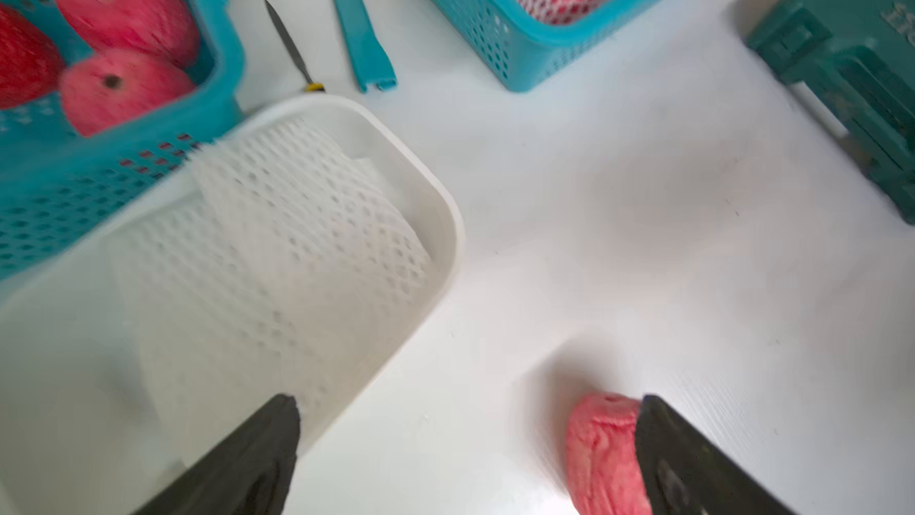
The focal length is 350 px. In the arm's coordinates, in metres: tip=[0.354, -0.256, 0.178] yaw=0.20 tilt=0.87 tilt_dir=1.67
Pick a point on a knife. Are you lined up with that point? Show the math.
Knife: pixel (281, 30)
Where the gripper would land if lowered vertically: (440, 387)
Gap right in the picture ≈ -0.153 m
Gap up in the picture ≈ 0.280 m
Picture right, in the arm's axes = (cos(yaw), sin(yaw)) = (cos(0.20), sin(0.20)) = (0.980, 0.199)
Picture up, in the arm's axes = (-sin(yaw), cos(yaw)) = (-0.199, 0.980)
Move = gap right * picture right + gap up * picture up = -0.153 * (0.980, 0.199) + 0.280 * (-0.199, 0.980) = (-0.206, 0.244) m
Target = tip + move = (0.354, -0.256) + (-0.206, 0.244) = (0.148, -0.012) m
Distance to move = sqrt((-0.206)^2 + 0.244^2) = 0.319 m
Lined up (within 0.02 m)? 0.319 >= 0.02, so no
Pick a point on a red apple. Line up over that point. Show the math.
Red apple: pixel (117, 0)
Where the gripper would land if lowered vertically: (440, 387)
Gap right in the picture ≈ -0.229 m
Gap up in the picture ≈ 0.228 m
Picture right, in the arm's axes = (cos(yaw), sin(yaw)) = (cos(0.20), sin(0.20)) = (0.980, 0.199)
Picture up, in the arm's axes = (-sin(yaw), cos(yaw)) = (-0.199, 0.980)
Move = gap right * picture right + gap up * picture up = -0.229 * (0.980, 0.199) + 0.228 * (-0.199, 0.980) = (-0.270, 0.178) m
Target = tip + move = (0.354, -0.256) + (-0.270, 0.178) = (0.084, -0.078) m
Distance to move = sqrt((-0.270)^2 + 0.178^2) = 0.323 m
Lined up before the move (within 0.02 m)? 0.323 >= 0.02, so no
